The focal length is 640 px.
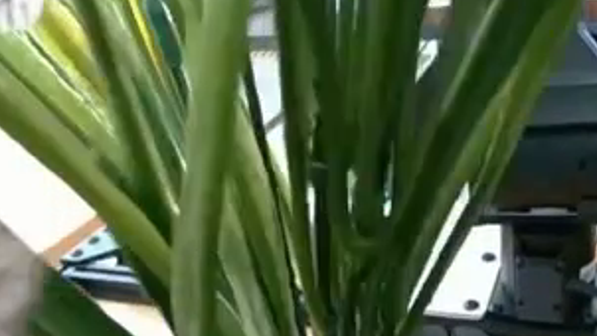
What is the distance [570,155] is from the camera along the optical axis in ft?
0.989

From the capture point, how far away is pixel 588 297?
13.52 inches

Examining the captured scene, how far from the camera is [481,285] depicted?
1.278ft

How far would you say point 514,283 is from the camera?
357 mm

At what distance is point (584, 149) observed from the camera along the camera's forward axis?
29.9cm

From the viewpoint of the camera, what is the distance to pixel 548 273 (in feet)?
1.121

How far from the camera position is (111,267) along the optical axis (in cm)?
51.9

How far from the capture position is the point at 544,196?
31.5 centimetres

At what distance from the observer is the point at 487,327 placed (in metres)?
0.362
